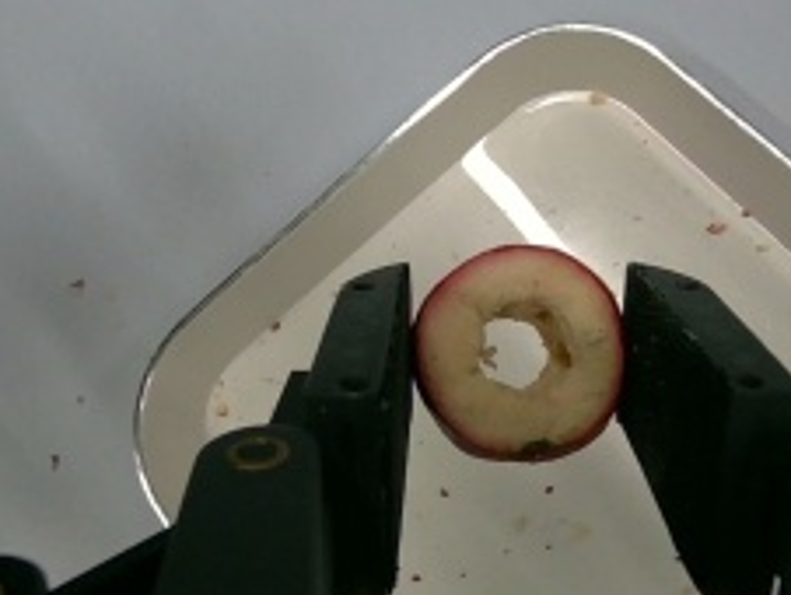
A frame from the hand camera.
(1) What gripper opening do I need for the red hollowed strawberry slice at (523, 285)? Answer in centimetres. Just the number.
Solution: 2.2
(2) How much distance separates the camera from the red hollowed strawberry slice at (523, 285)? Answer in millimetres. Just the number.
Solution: 83
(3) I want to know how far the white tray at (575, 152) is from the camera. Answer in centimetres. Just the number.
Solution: 18.4
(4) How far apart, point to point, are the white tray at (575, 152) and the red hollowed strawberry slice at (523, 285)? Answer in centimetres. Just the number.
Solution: 10.8
